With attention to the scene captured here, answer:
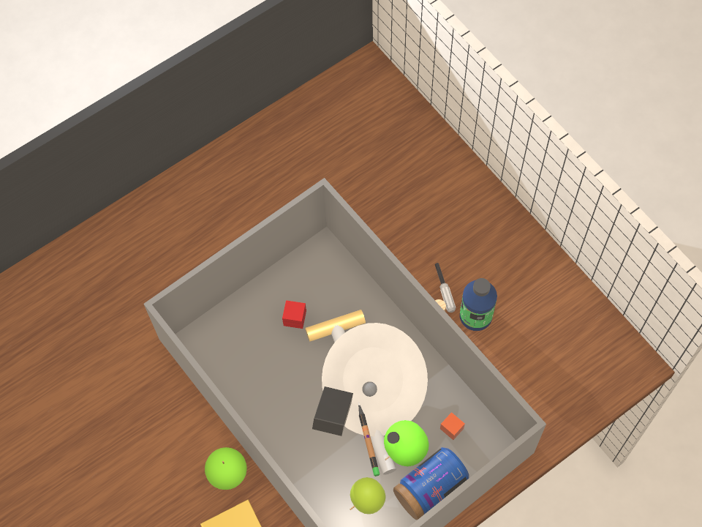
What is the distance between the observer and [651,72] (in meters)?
3.204

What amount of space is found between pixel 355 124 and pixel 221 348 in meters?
0.546

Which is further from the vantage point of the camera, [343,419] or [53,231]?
[53,231]

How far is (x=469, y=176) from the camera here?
237.7 centimetres

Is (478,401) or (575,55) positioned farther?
(575,55)

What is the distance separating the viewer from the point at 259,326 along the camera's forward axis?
2.244m

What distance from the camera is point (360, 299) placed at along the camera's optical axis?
226.4 centimetres

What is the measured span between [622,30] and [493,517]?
139.8 cm

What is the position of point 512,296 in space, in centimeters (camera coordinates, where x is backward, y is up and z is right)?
(-226.5, -6.2, 30.7)

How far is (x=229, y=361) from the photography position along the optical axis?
2.215m

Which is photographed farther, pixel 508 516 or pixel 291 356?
pixel 508 516

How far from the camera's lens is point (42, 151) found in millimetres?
2094

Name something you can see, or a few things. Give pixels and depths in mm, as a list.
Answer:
- screwdriver [445,291]: 2253 mm
- pen [368,442]: 2089 mm

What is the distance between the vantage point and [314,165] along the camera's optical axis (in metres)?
2.394

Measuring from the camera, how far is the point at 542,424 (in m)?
1.980

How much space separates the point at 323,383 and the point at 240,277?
282 millimetres

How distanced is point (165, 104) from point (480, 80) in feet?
1.915

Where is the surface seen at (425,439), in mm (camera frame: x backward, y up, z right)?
(-2077, -306, 129)
